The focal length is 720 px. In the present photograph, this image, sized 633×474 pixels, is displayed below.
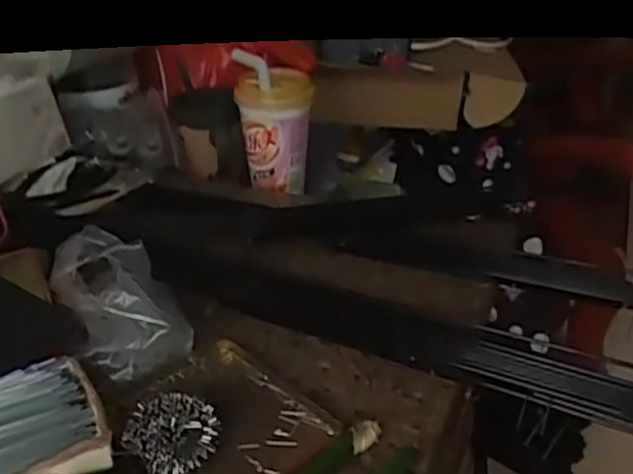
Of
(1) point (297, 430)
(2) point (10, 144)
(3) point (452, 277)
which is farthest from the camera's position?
(2) point (10, 144)

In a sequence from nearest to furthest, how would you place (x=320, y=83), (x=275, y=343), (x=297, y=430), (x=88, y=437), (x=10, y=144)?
(x=88, y=437) < (x=297, y=430) < (x=275, y=343) < (x=10, y=144) < (x=320, y=83)

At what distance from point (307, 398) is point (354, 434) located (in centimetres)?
4.3

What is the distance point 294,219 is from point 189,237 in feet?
0.293

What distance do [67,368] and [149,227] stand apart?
0.769 feet

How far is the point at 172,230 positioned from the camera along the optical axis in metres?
0.605

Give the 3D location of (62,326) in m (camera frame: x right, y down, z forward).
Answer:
(-0.159, 0.056, 0.441)

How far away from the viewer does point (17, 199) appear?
639mm

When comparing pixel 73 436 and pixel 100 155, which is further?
pixel 100 155

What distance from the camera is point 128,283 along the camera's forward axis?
1.462 ft

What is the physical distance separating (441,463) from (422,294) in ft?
0.517

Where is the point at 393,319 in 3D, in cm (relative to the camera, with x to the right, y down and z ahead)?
(5.4, 5.9, 51.1)

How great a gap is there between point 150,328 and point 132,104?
42.4 cm

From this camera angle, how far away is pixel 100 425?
364 millimetres

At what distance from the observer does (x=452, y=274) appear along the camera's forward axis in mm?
546

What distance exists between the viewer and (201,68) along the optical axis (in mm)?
898

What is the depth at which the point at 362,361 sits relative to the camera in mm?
463

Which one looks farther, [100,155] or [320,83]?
[320,83]

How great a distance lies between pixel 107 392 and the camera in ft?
1.398

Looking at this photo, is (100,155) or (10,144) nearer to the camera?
(10,144)

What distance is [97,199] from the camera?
708 millimetres

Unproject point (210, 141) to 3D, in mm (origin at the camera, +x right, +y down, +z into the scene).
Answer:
(-119, -107, 801)
